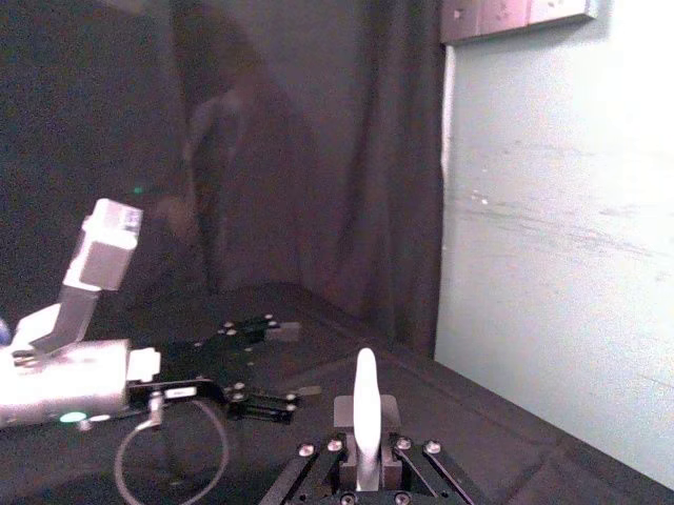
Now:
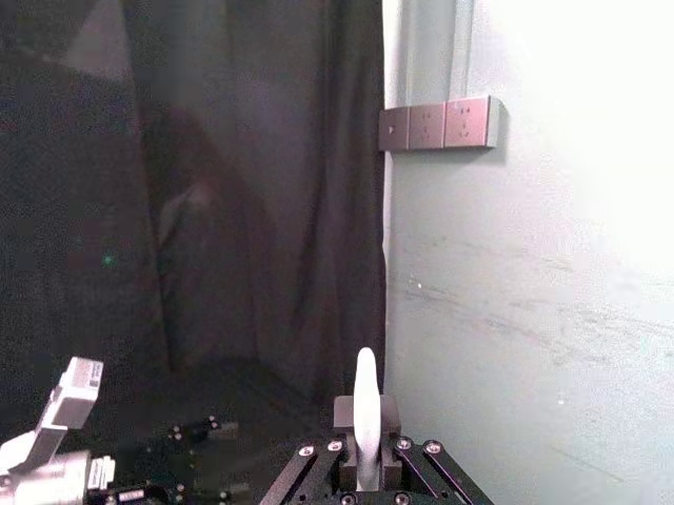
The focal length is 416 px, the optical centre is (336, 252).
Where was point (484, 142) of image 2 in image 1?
[584, 9]
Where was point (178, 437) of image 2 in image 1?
[231, 333]
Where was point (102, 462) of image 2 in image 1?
[144, 355]
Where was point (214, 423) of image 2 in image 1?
[272, 321]
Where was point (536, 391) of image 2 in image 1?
[629, 313]
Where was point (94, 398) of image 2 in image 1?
[129, 247]
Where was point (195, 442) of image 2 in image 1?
[251, 341]
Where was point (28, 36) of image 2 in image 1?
out of view
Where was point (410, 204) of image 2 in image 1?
[475, 107]
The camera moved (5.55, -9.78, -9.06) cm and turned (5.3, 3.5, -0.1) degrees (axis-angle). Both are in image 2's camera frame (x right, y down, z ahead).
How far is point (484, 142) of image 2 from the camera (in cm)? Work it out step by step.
Same point in image 1: (584, 9)
Lens distortion: small
Corrected for the turn = (584, 9) rotated by (-5.3, -3.5, 0.1) degrees = (541, 65)
Shift in y = 65 - 142 = -77 px
Pixels from centre = 65 - 252 = -187 px
Depth = (focal length · move down - pixels from centre · move ahead) / shift = (416 · (-9.78) - (-187) · (-9.06)) / (-77) = (-4068.48 - 1694.22) / (-77) = -5762.7 / (-77) = 74.8 cm
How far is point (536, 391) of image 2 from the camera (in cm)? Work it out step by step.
Same point in image 1: (629, 313)
Lens distortion: small
Corrected for the turn = (629, 313) rotated by (-5.3, -3.5, 0.1) degrees = (597, 350)
Shift in x = 597 - 536 = 61 px
Pixels from centre = 597 - 336 = 261 px
Depth = (focal length · move right - pixels from centre · move ahead) / shift = (416 · 5.55 - 261 · (-9.06)) / 61 = (2308.8 - (-2364.66)) / 61 = 4673.46 / 61 = 76.6 cm
